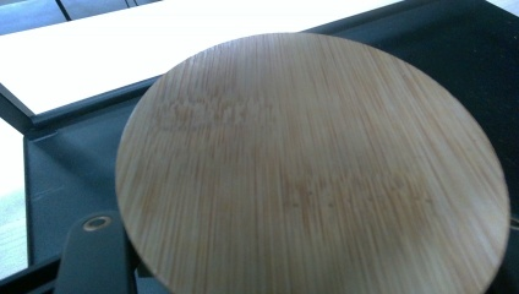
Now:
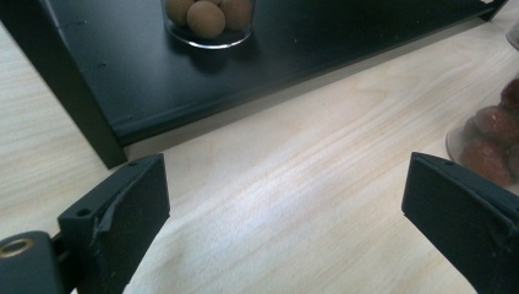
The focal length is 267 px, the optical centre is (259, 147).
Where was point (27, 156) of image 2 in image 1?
out of view
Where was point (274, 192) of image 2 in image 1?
out of view
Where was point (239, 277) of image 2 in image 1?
out of view
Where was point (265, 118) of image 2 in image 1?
out of view
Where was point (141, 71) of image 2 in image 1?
out of view
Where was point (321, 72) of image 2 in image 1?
out of view
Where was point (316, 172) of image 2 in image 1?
out of view
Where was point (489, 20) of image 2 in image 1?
out of view
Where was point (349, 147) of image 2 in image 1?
out of view
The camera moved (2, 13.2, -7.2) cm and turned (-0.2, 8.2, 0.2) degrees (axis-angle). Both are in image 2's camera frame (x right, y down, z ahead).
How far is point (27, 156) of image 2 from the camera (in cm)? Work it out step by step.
Same point in image 1: out of view, so can't triangulate
Estimated depth ≈ 13.2 cm
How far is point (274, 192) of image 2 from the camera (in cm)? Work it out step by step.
Same point in image 1: out of view, so can't triangulate
Estimated depth ≈ 14.0 cm
